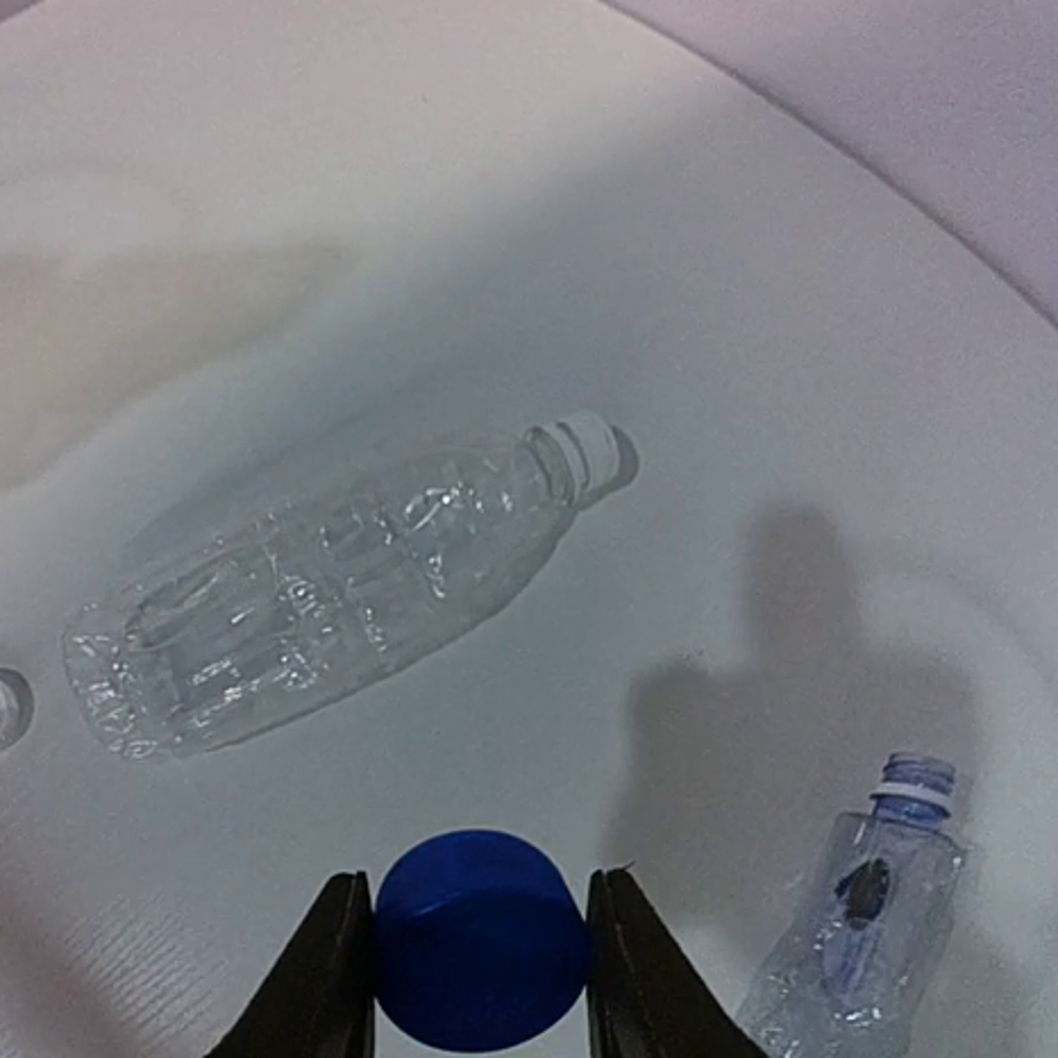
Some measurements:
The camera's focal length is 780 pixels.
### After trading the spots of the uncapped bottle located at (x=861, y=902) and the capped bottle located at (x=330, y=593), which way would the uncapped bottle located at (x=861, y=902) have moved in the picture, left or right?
left

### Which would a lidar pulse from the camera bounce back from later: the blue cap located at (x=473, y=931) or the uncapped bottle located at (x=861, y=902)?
the uncapped bottle

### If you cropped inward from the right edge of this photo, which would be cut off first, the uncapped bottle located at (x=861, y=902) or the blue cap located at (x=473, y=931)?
the uncapped bottle

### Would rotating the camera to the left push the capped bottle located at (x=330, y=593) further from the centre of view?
no

